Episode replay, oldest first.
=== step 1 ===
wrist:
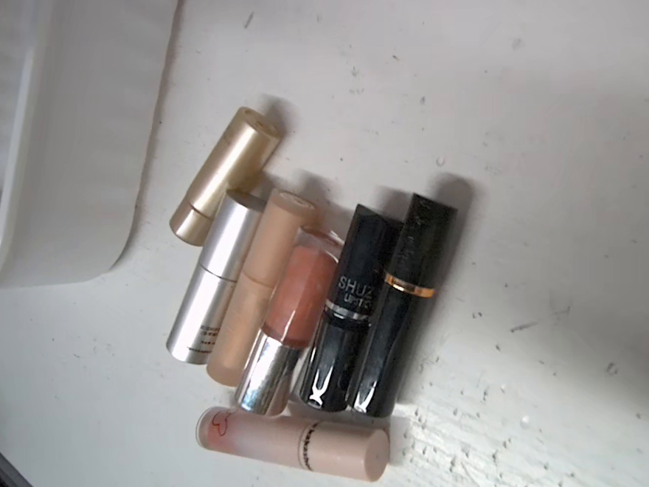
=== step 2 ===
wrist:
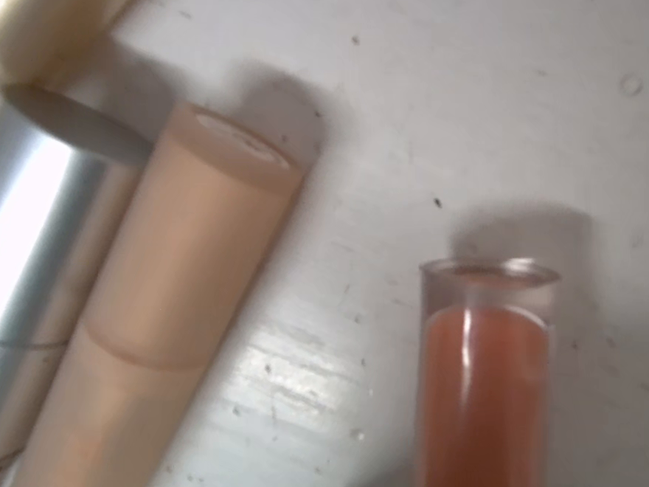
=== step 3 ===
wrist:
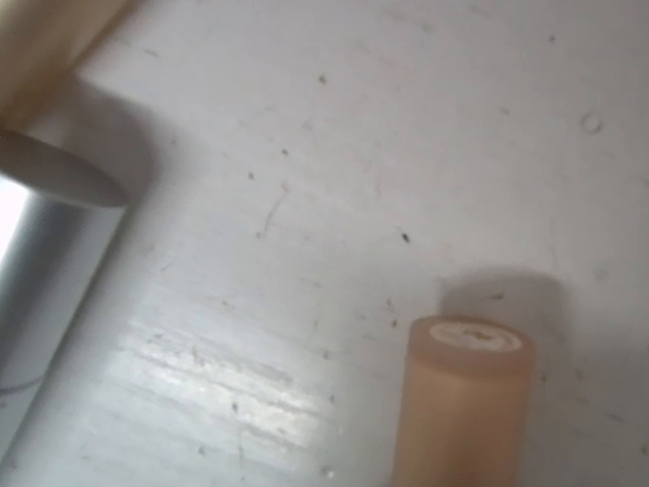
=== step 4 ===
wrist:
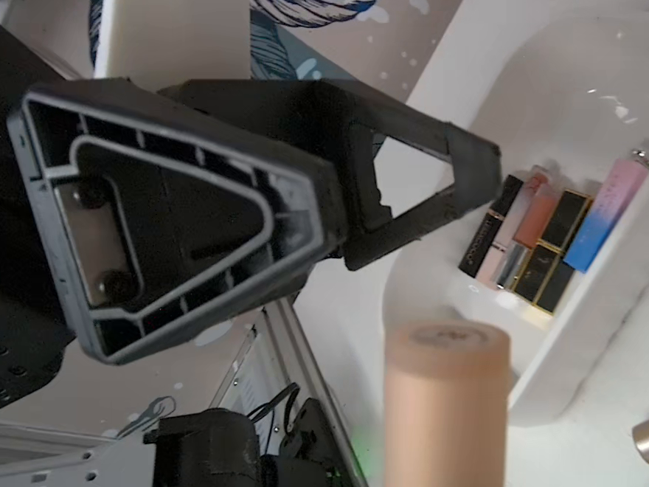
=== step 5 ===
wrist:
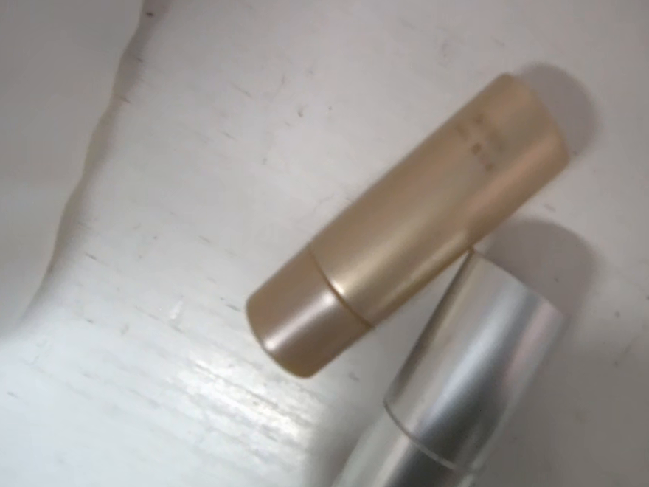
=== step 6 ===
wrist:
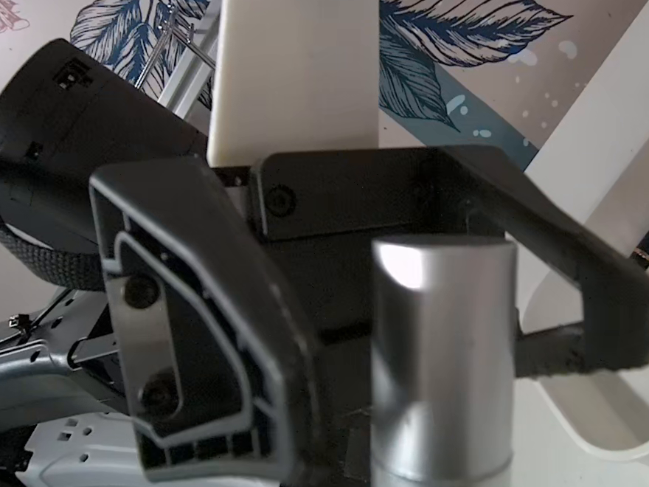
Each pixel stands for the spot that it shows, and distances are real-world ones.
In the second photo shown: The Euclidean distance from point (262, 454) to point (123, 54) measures 7.2 centimetres.
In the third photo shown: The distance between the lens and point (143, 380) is 9.9 centimetres.
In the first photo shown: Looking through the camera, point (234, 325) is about 22.7 centimetres away.
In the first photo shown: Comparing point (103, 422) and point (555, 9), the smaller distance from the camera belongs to point (555, 9).
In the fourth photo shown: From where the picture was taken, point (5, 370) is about 24.0 centimetres away.
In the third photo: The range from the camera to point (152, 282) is 9.7 centimetres.
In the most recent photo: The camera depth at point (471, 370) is 6.9 centimetres.
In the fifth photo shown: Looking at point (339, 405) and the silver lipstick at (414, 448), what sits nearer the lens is the silver lipstick at (414, 448).
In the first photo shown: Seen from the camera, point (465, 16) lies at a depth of 18.7 centimetres.
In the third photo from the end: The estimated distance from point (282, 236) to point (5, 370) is 18.9 centimetres.
